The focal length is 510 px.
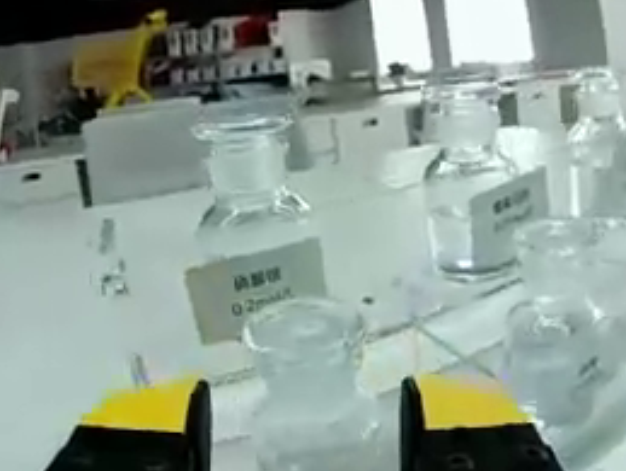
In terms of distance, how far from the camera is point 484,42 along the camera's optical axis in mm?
4751

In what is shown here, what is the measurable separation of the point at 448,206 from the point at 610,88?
0.470ft

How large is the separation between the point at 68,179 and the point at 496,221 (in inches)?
83.98

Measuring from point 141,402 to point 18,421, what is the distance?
0.713 ft

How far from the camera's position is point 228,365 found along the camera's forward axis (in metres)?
0.178

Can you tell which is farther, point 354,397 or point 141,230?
point 141,230

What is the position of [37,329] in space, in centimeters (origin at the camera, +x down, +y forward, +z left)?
(8.9, 38.1, 22.7)

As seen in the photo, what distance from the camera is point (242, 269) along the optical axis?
177 millimetres

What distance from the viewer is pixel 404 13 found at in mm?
4936

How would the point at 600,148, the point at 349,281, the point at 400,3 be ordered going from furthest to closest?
the point at 400,3 → the point at 600,148 → the point at 349,281

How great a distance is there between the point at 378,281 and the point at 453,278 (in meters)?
0.032

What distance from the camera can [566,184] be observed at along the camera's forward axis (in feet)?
0.833

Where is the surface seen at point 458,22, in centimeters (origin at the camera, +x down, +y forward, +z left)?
(-218.7, 490.4, -155.7)

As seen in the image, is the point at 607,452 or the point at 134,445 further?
the point at 607,452

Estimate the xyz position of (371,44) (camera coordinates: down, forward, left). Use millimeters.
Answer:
(-2066, 5289, -647)

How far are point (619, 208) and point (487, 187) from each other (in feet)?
0.322

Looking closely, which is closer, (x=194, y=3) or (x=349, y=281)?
(x=349, y=281)

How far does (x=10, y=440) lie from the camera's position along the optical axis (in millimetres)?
237

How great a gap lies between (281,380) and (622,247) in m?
0.180

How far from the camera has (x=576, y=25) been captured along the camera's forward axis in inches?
139.73

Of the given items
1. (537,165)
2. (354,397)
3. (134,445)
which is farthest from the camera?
(537,165)

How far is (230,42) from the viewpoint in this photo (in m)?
4.962

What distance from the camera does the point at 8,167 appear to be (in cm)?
192.6
